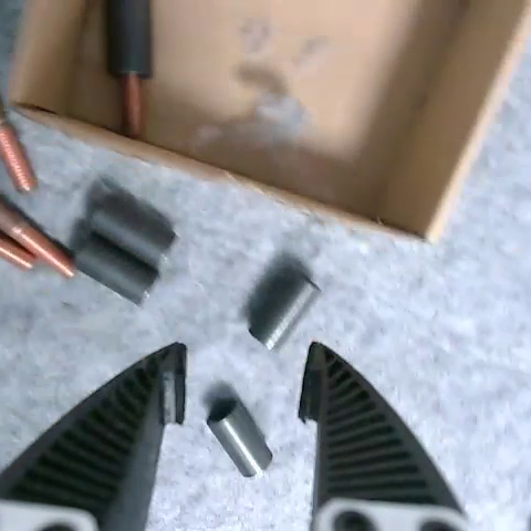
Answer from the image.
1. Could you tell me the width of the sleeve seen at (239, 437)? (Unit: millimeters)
19
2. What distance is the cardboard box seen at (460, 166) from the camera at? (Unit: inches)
6.6
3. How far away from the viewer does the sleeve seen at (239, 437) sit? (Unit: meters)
0.227
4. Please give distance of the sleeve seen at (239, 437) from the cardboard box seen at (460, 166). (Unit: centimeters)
14.5
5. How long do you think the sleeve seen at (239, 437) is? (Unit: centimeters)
3.9
